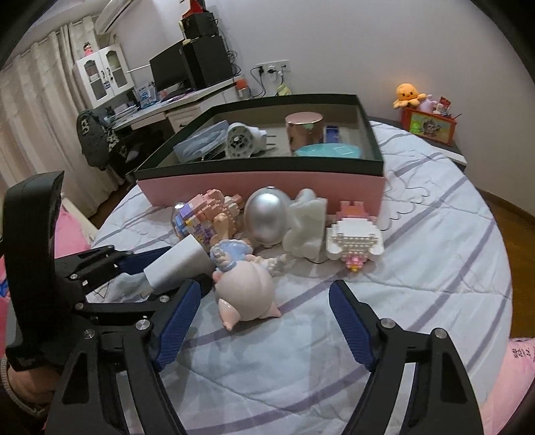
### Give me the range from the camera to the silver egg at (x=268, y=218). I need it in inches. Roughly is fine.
approx. 6 inches

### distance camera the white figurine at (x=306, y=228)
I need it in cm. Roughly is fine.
approx. 14 centimeters

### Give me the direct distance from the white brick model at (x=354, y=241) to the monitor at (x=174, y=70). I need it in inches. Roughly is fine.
approx. 72 inches

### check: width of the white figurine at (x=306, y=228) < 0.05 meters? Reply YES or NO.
YES

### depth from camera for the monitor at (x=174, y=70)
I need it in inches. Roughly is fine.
approx. 46 inches

